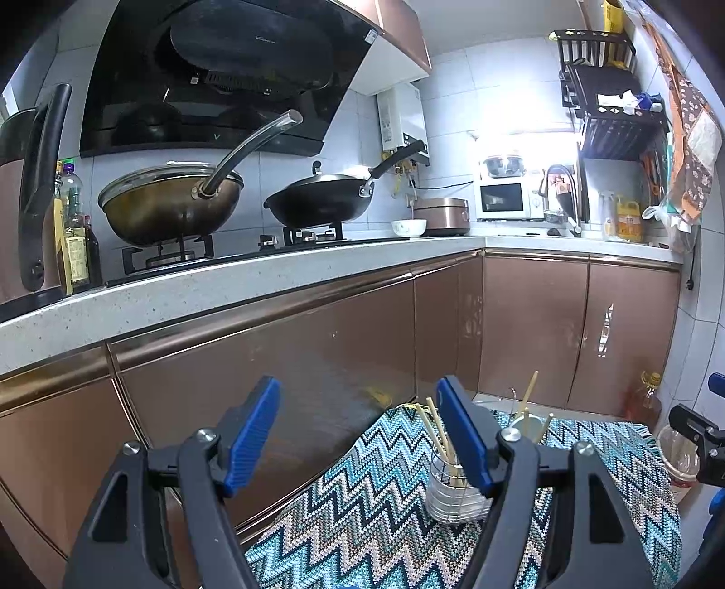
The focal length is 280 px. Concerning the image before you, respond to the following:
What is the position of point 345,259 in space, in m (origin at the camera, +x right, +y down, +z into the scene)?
(-0.021, -0.070, 0.421)

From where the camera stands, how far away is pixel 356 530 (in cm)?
27.7

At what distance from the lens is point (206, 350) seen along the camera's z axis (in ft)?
0.895

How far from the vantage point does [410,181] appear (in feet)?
5.210

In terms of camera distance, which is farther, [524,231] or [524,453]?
[524,231]

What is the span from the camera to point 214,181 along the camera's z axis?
38.1cm

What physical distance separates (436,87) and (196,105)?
5.199 feet

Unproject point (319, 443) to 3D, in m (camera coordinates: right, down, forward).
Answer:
(-0.066, 0.231, 0.423)

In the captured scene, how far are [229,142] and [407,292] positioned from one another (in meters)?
0.723

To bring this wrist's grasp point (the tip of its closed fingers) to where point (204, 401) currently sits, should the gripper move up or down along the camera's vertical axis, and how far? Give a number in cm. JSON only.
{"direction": "down", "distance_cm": 7.5}

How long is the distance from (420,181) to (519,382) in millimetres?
1331

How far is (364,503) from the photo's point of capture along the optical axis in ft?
1.066

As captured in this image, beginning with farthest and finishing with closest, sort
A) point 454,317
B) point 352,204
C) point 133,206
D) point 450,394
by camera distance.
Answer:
point 454,317, point 352,204, point 133,206, point 450,394

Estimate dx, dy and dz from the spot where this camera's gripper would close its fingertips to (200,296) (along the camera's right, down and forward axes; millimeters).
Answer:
(-165, -44, 129)

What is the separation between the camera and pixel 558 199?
1125mm

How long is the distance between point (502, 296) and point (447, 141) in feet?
3.636

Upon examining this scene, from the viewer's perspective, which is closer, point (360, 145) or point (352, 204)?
point (352, 204)

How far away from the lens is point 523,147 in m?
1.214

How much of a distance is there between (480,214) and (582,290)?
84.6 centimetres

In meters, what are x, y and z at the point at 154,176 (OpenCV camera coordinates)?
(-0.330, -0.208, 0.324)

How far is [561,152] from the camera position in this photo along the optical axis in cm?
107.7

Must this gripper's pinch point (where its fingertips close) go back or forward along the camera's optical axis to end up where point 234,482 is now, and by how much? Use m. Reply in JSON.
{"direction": "back", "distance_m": 0.065}

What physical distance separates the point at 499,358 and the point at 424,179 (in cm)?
119.4

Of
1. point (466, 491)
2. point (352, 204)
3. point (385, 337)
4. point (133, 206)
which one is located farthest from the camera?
point (352, 204)

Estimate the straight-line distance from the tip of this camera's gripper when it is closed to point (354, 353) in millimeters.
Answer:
343

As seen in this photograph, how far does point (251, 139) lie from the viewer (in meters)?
0.313
